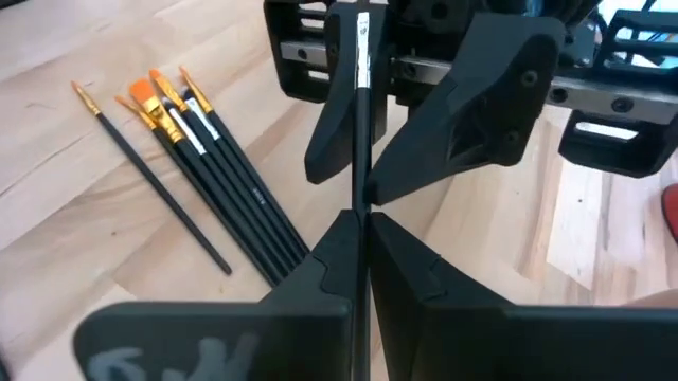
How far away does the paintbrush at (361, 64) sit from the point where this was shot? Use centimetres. 11.9 cm
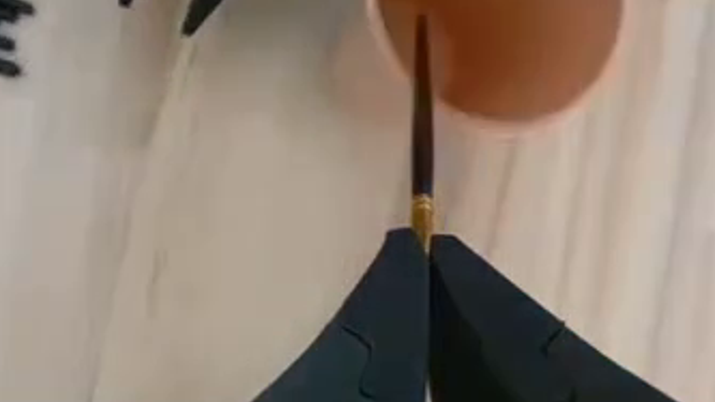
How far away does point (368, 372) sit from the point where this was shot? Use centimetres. 6.5 cm
